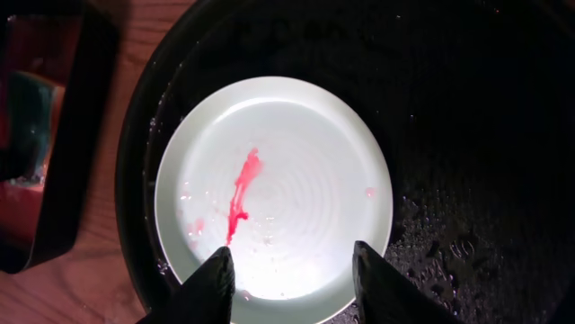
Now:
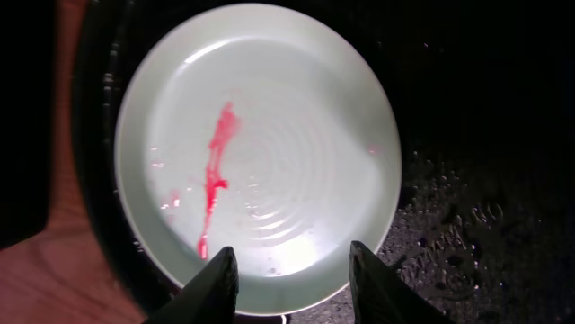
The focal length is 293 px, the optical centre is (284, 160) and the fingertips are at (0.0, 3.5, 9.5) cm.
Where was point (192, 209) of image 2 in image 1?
[215, 236]
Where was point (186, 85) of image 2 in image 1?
[221, 133]
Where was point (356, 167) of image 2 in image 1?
[357, 207]
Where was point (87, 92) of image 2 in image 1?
[135, 131]
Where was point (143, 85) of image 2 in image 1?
[185, 130]
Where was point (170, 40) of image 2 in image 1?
[212, 98]
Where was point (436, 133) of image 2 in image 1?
[420, 183]
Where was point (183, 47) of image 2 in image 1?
[222, 103]
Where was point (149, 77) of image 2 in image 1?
[191, 124]
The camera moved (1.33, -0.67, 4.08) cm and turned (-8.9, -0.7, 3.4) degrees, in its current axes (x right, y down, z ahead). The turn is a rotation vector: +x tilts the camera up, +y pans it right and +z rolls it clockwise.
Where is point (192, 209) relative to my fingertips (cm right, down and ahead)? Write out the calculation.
In image 1: (215, 236)
Lens distortion: small
Corrected for the turn = (215, 236) rotated by (8.9, 0.7, -3.4) degrees = (224, 193)
Disparity in x = 224 − 192 = 32 px
Pixels from centre = 224 − 284 = -60 px
Depth = (focal length × move right − pixels from centre × move ahead) / disparity = (293 × 1.33 − (-60) × 4.08) / 32 = (389.69 − (-244.8)) / 32 = 634.49 / 32 = 19.8 cm
Right of the camera = (x − centre x) × depth / focal length = (192 − 284) × 19.8 / 293 = -6.2 cm
Down from the camera = (y − centre y) × depth / focal length = (209 − 160) × 19.8 / 293 = 3.3 cm
From the fingertips = (right, down, depth) − fingertips = (-6.2, 3.3, 19.8) − (0.0, 3.5, 9.5) = (-6.2, -0.2, 10.3) cm
Between the fingers? no
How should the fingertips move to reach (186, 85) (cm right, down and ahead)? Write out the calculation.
In image 1: (221, 133)
Lens distortion: small
Corrected for the turn = (221, 133) rotated by (8.9, 0.7, -3.4) degrees = (220, 90)
Disparity in x = 220 − 186 = 34 px
Pixels from centre = 220 − 284 = -64 px
Depth = (focal length × move right − pixels from centre × move ahead) / disparity = (293 × 1.33 − (-64) × 4.08) / 34 = (389.69 − (-261.12)) / 34 = 650.81 / 34 = 19.1 cm
Right of the camera = (x − centre x) × depth / focal length = (186 − 284) × 19.1 / 293 = -6.4 cm
Down from the camera = (y − centre y) × depth / focal length = (85 − 160) × 19.1 / 293 = -4.9 cm
From the fingertips = (right, down, depth) − fingertips = (-6.4, -4.9, 19.1) − (0.0, 3.5, 9.5) = (-6.4, -8.4, 9.6) cm
Between the fingers? no
